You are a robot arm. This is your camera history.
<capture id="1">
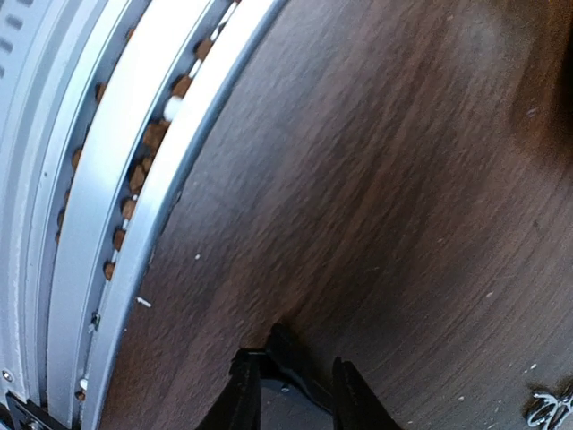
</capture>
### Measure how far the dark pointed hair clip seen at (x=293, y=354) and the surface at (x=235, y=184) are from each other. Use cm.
Roughly 6.6 centimeters.

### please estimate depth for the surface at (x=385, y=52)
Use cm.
Roughly 8.2 centimeters.

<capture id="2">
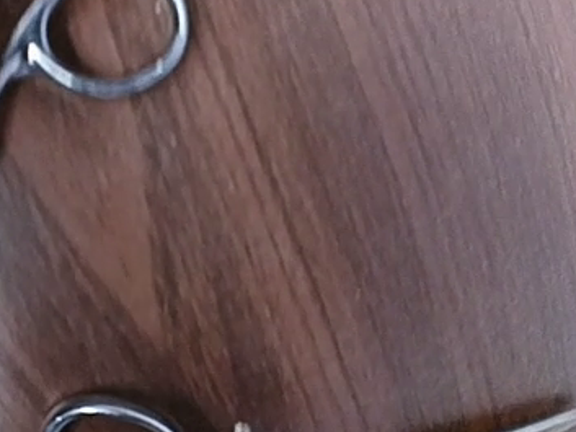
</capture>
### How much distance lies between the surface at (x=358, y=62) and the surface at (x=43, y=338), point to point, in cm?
Roughly 7.7 centimeters.

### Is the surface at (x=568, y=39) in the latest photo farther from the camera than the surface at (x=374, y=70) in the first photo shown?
Yes.

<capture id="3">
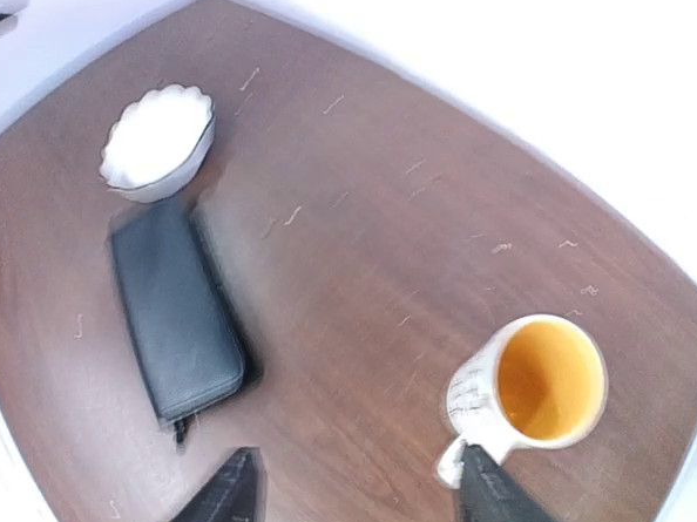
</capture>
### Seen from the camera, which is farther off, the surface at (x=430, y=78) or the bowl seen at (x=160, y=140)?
The surface at (x=430, y=78).

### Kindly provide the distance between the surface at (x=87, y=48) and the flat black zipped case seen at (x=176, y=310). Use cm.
Roughly 64.3 centimeters.

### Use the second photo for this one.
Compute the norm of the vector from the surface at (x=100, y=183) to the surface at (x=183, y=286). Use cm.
Roughly 2.3 centimeters.

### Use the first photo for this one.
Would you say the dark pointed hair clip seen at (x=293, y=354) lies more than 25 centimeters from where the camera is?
No.

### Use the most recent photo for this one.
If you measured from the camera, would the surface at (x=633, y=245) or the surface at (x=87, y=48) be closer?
The surface at (x=633, y=245).

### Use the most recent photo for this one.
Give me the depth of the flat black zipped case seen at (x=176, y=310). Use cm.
Roughly 34.2 centimeters.

